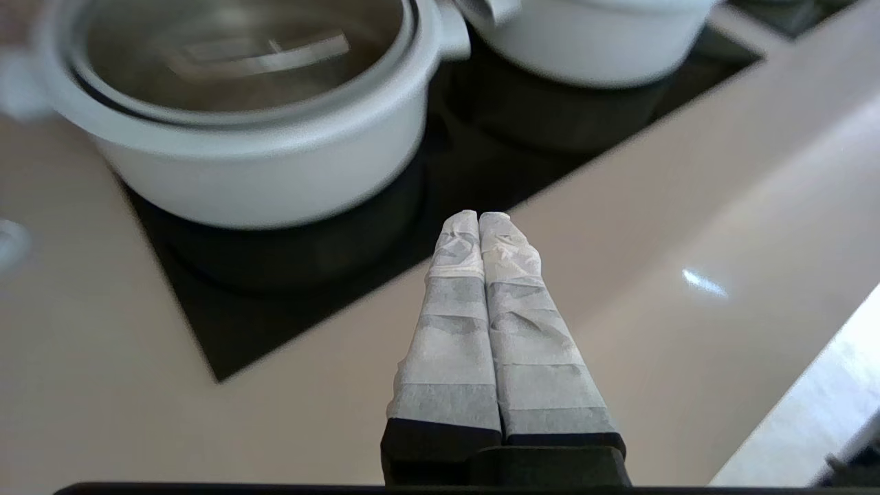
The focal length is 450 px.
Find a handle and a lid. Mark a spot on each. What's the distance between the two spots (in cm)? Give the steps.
Handle: pixel (224, 59), depth ≈ 51.3 cm
Lid: pixel (196, 60), depth ≈ 49.8 cm
Offset in the image plane ≈ 2.5 cm
Depth offset = 51.3 − 49.8 = 1.5 cm
Total distance = √(offset in the image plane² + depth offset²) = √(2.5² + 1.5²) = 2.9 cm
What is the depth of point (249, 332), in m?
0.36
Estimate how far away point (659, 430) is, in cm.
34.3
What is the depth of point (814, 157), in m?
0.53
